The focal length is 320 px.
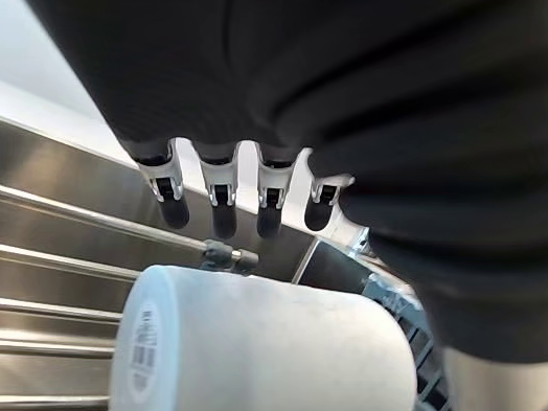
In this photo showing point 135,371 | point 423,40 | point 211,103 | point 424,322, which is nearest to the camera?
point 423,40

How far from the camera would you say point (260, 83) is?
64 mm

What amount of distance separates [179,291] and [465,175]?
0.09m

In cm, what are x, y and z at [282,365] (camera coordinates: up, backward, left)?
(-5.4, -10.3, -0.3)

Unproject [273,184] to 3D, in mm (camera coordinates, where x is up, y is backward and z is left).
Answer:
(10, -154, 0)

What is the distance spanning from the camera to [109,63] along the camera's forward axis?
2.61 inches

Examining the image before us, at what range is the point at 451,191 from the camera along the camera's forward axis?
0.189 feet

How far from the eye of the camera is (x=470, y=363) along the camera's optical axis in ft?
0.24

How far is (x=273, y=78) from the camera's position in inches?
2.44

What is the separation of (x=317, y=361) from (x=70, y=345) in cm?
22.5

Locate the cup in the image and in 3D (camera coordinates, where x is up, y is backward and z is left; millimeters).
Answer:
(267, 378), at (-56, -99, 2)

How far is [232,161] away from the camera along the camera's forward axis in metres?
0.13

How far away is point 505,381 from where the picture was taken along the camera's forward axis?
0.07 meters

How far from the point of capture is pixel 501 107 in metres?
0.05

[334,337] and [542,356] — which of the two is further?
[334,337]

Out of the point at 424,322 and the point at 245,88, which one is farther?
the point at 424,322

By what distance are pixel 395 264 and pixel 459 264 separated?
17 millimetres

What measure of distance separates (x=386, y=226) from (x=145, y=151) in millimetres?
80
